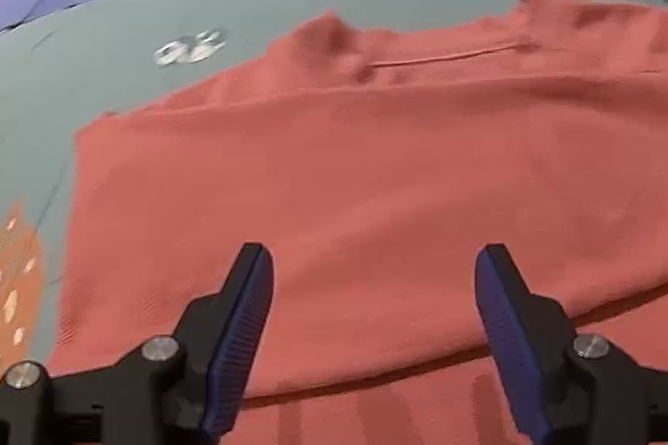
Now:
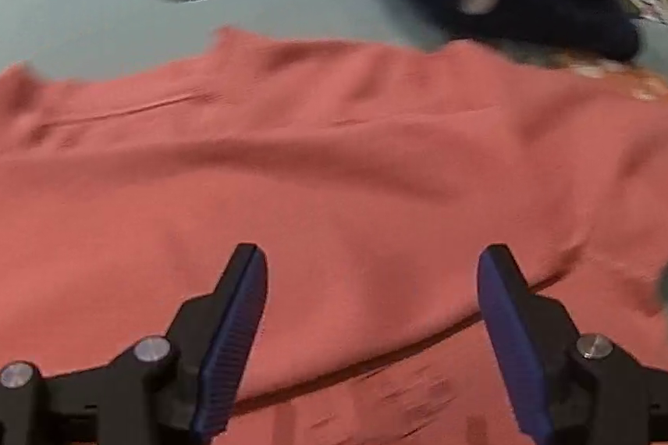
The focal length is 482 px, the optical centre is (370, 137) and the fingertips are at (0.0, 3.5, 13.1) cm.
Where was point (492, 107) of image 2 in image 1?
out of view
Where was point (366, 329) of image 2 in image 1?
out of view
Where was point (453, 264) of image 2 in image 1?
out of view
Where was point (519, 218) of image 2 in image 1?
out of view
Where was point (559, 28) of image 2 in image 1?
out of view
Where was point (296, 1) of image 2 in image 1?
out of view
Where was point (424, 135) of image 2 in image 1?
out of view
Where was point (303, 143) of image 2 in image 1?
[629, 84]
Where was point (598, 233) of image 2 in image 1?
out of view
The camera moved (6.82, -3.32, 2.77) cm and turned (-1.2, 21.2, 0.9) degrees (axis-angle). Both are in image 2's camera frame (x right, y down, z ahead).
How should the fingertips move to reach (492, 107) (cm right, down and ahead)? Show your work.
Match in image 1: out of view, so can't triangulate
Estimated depth ~ 23.4 cm
Right of the camera ~ 6.1 cm
Down from the camera ~ -1.5 cm
Offset = (right, down, depth) - fingertips = (6.1, -1.5, 23.4) - (0.0, 3.5, 13.1) = (6.1, -5.0, 10.3) cm
Between the fingers? no
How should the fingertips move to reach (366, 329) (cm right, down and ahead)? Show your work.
Match in image 1: out of view, so can't triangulate
Estimated depth ~ 15.7 cm
Right of the camera ~ -0.1 cm
Down from the camera ~ 6.6 cm
Offset = (right, down, depth) - fingertips = (-0.1, 6.6, 15.7) - (0.0, 3.5, 13.1) = (-0.1, 3.1, 2.6) cm
Between the fingers? no
